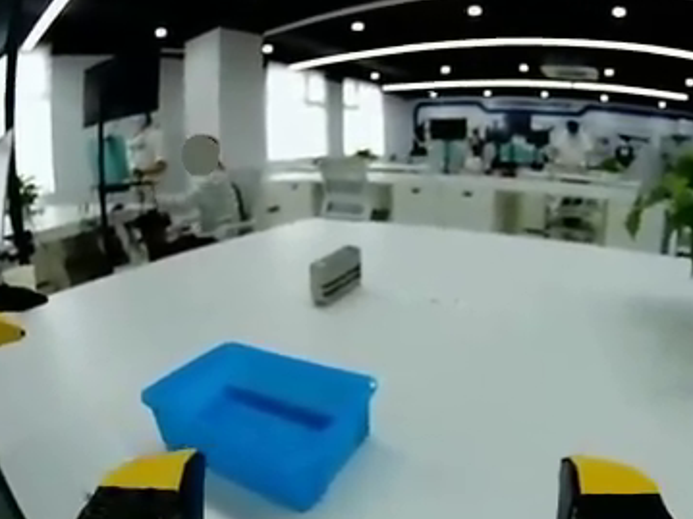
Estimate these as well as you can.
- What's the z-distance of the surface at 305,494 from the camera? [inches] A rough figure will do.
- 9 in
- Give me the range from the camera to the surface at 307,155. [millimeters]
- 5627 mm
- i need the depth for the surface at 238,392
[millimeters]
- 385 mm
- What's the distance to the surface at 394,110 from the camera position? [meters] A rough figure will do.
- 5.29 m
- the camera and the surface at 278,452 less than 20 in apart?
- yes
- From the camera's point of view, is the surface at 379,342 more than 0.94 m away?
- no
